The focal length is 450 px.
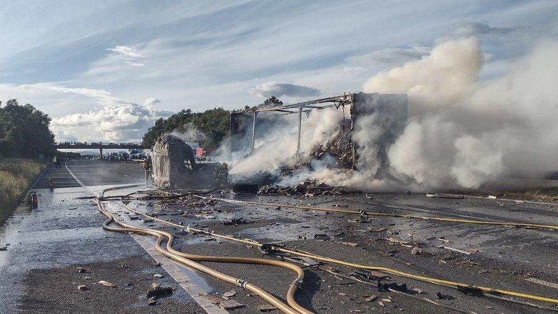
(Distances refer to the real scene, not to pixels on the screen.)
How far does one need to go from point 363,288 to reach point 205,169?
64.5 feet

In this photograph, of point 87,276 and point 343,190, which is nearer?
point 87,276

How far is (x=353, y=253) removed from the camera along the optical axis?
7.96 m

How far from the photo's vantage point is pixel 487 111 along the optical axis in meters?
19.0

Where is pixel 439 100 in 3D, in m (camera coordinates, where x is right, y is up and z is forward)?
(7.18, 2.53, 20.06)

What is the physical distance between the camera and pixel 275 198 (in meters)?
18.3

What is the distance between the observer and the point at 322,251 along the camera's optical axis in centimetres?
827

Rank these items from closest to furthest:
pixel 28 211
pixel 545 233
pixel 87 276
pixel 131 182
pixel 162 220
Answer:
pixel 87 276 → pixel 545 233 → pixel 162 220 → pixel 28 211 → pixel 131 182

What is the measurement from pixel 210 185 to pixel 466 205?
14237 millimetres

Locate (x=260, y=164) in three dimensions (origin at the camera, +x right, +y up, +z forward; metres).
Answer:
(-1.05, -0.43, 26.09)

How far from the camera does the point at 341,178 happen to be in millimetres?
20031

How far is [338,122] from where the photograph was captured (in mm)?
24812

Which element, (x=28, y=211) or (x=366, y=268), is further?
(x=28, y=211)

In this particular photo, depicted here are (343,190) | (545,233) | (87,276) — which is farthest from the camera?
(343,190)

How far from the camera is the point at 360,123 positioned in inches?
786

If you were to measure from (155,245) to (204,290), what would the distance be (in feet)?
10.7

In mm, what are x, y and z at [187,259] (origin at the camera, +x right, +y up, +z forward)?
(-1559, -1748, 7617)

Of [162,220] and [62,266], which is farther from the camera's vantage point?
[162,220]

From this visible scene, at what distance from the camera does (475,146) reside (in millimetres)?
17609

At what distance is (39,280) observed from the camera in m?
6.83

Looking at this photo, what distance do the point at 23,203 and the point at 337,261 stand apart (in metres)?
16.4

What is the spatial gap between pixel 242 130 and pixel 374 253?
23.7 meters

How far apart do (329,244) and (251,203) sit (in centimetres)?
813
